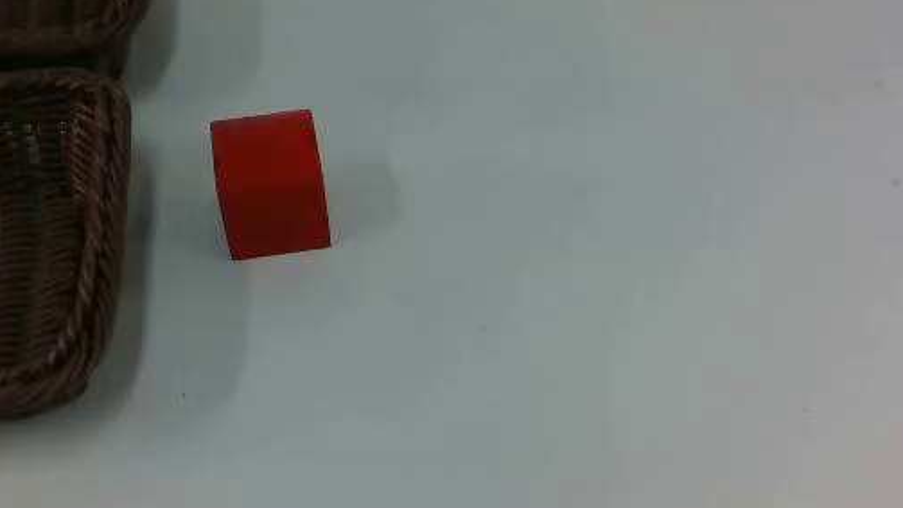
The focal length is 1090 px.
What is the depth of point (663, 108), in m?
0.579
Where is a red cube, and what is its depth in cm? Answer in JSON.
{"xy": [268, 162], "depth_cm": 49.8}
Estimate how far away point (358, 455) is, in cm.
45.4
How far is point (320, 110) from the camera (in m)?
0.598
